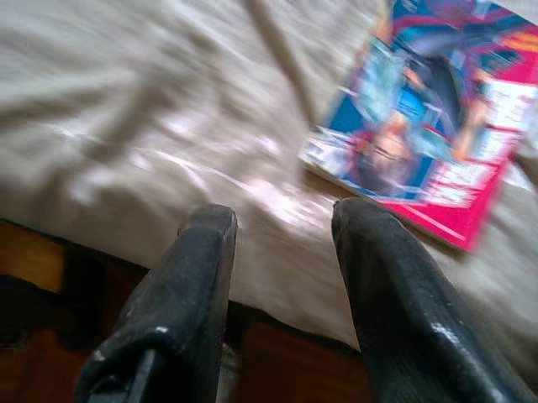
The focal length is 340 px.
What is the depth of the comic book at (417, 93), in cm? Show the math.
Real size ≈ 13.9 cm
Edges: (357, 62), (516, 146)
Size in the image = √((516 − 357)² + (146 − 62)²) = 180 px
Depth = focal length × real size / size in the image = 340 × 13.9 / 180 = 26.3 cm
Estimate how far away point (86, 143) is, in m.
0.243
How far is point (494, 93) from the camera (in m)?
0.260
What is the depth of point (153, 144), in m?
0.245
